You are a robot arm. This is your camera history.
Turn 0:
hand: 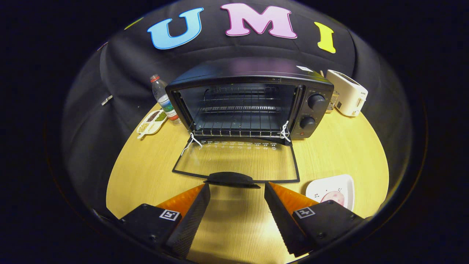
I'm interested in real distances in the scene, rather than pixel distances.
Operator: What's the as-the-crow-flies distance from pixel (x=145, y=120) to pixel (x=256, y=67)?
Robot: 54.7 cm
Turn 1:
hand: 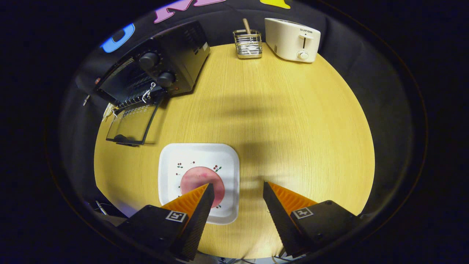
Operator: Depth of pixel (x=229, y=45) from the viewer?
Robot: 34.3 cm
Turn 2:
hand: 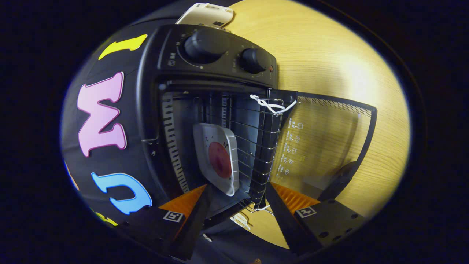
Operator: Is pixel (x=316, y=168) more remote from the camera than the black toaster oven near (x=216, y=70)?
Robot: yes
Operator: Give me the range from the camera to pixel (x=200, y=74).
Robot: 8.6 cm
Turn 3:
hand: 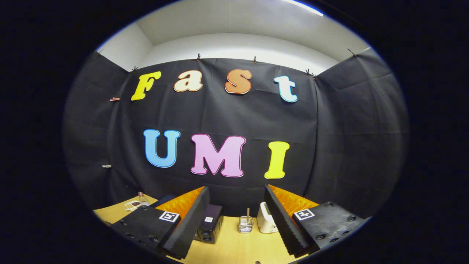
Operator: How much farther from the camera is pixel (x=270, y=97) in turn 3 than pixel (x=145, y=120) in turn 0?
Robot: 35.6 cm
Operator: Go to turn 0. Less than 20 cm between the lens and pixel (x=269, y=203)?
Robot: yes
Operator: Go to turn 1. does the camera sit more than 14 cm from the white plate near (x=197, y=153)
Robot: yes
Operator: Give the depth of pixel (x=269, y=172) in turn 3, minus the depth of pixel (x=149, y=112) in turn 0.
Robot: 24.3 cm
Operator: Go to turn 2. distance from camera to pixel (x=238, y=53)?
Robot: 10.1 cm
